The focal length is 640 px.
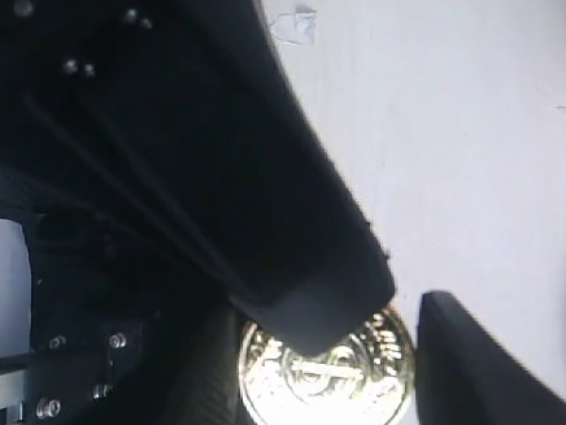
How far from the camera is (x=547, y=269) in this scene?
0.319 metres

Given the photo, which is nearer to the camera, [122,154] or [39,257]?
[122,154]

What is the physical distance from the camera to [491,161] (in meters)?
0.333

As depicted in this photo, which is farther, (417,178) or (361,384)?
(417,178)

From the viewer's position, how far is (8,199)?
480 mm

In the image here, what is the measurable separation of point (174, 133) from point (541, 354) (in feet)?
0.891

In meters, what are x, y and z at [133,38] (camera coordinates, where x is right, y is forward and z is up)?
(-0.024, 0.101, 0.027)

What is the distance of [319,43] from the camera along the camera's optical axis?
14.72 inches

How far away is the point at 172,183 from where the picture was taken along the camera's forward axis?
0.105m

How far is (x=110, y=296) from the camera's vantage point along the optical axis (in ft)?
1.449

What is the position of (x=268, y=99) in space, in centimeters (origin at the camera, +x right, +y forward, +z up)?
(-0.2, 10.2, 1.8)

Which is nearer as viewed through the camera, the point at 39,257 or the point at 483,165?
the point at 483,165

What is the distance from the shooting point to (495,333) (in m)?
0.326

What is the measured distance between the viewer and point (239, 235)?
0.340ft

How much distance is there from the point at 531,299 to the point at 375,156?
0.110m

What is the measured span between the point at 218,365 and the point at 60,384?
0.842ft

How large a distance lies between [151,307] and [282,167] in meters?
0.304
